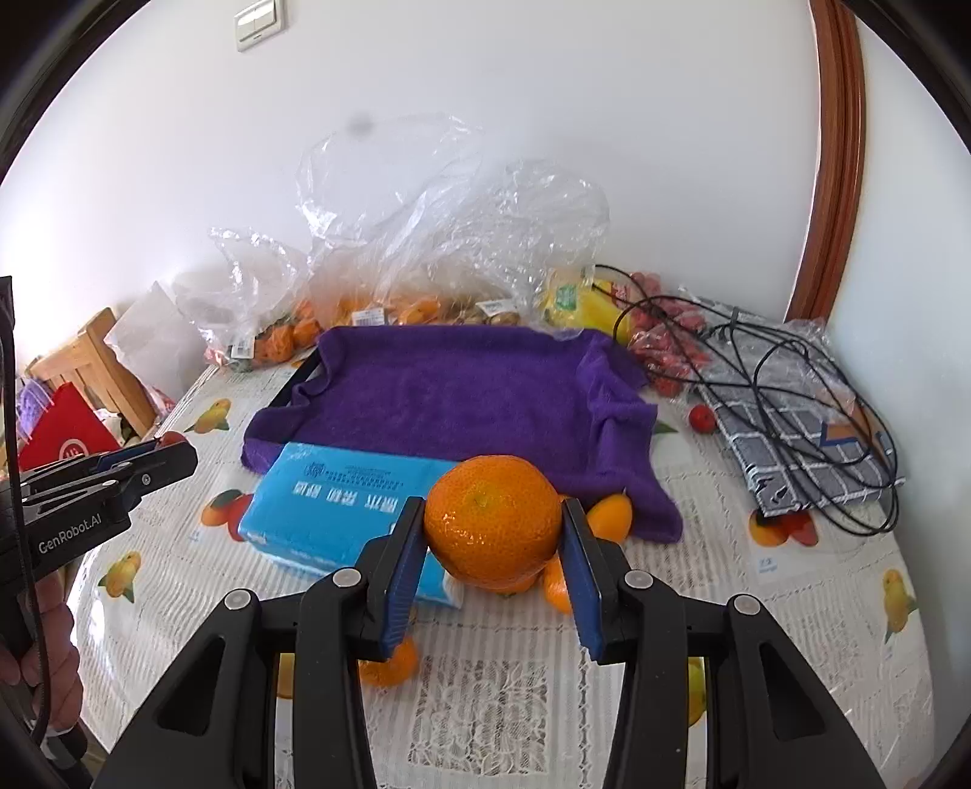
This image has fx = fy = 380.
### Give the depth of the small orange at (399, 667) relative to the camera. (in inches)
Roughly 6.6 inches.

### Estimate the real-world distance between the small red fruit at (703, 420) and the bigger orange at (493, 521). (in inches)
The distance is about 11.6 inches.

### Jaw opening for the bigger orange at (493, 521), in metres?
0.039 metres

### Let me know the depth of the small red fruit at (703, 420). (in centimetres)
Approximately 31.2 centimetres.

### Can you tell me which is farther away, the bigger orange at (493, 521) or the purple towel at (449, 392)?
The purple towel is more distant.

